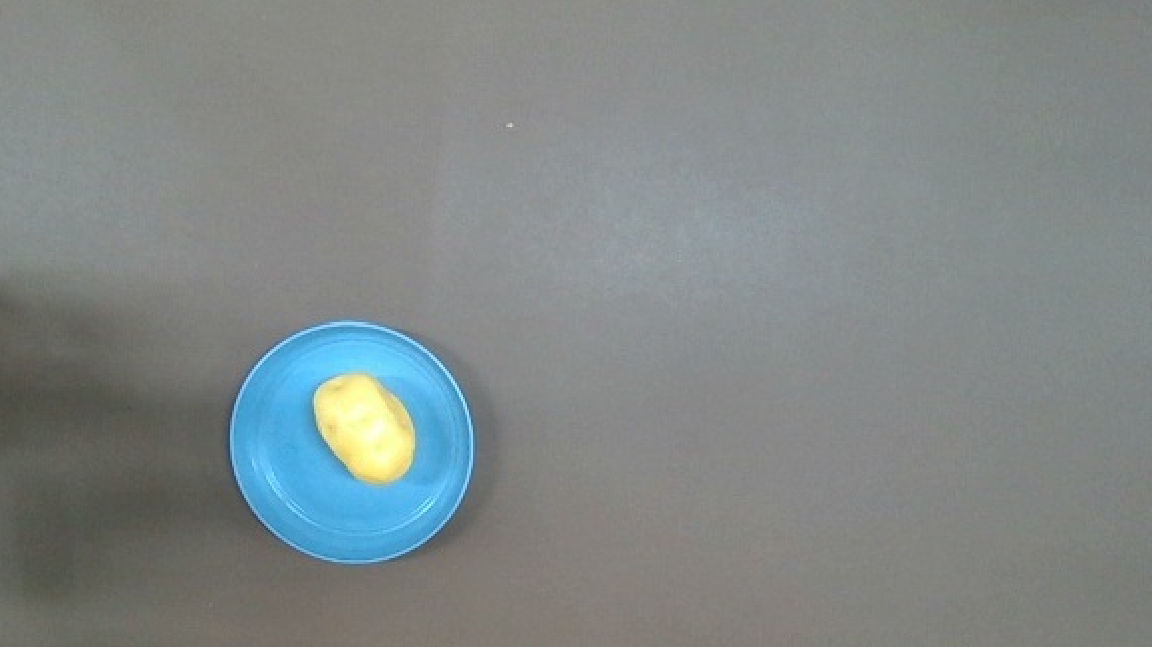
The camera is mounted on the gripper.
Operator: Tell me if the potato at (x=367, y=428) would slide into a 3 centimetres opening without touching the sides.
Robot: no
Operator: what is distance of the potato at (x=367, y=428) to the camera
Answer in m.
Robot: 0.596
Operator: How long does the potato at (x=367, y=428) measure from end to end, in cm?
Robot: 9.3
